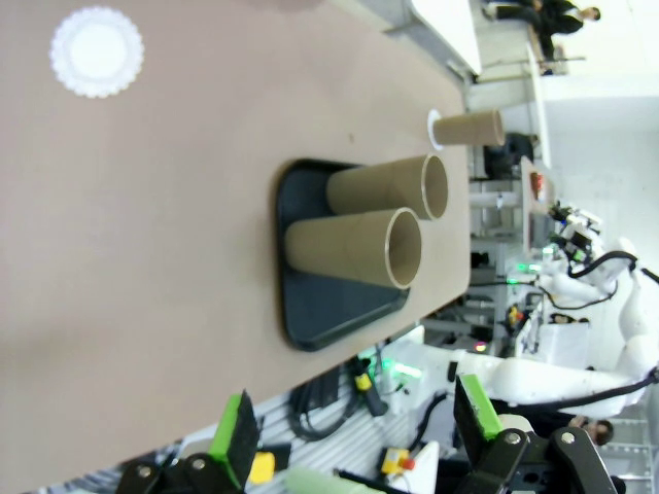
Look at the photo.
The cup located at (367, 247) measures 72 millimeters across.
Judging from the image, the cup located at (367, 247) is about 162 millimeters long.
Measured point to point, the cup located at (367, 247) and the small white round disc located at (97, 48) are 337 millimeters apart.
